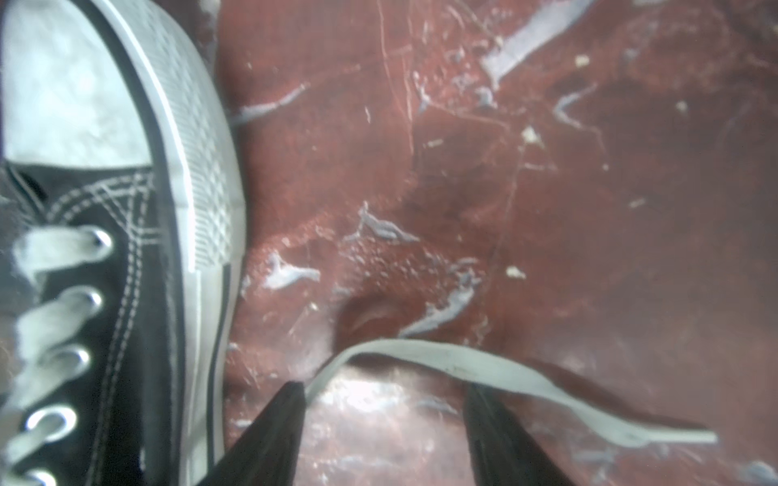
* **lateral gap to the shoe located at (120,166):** left by 75 mm
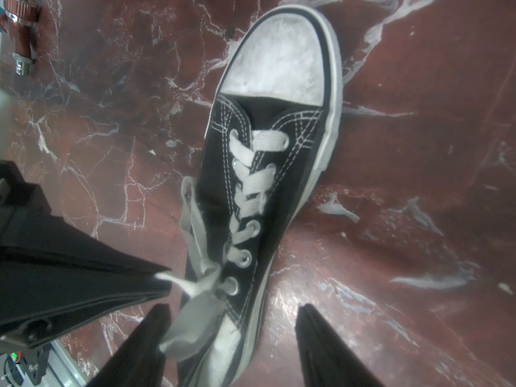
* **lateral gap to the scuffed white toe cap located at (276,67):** right by 24 mm
